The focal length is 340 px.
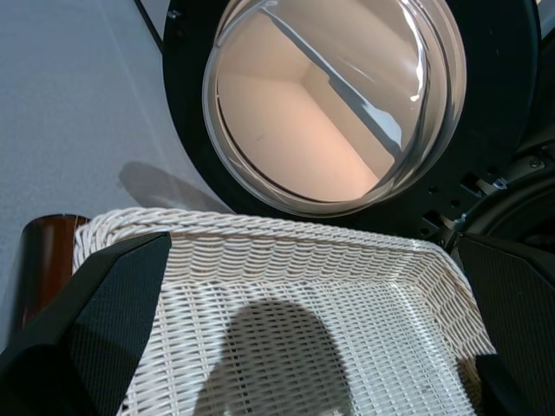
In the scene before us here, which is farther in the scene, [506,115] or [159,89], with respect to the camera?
[159,89]

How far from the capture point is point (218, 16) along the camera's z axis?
1.294ft

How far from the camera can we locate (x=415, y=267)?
1.533ft

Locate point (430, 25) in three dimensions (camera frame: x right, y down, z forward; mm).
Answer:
(145, -176, 323)

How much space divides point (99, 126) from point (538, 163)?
0.833 metres

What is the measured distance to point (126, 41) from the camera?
104.4 centimetres

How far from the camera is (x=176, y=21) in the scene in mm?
416

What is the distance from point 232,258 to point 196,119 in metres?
0.277

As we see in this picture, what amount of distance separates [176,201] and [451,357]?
0.597 metres

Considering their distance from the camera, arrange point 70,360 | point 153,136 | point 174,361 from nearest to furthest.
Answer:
1. point 70,360
2. point 174,361
3. point 153,136

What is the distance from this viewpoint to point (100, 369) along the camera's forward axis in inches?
2.74

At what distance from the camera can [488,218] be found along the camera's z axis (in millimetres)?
436

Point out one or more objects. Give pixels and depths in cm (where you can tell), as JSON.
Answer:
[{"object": "round glass door", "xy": [329, 95]}, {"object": "dark brown post", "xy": [42, 250], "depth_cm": 22.7}]

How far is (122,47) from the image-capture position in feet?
3.338

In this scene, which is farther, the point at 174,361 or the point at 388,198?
the point at 388,198

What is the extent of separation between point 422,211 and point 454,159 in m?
0.081

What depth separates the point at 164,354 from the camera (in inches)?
9.17

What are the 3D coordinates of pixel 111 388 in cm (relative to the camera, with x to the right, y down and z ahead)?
(-3.6, 3.8, 7.3)
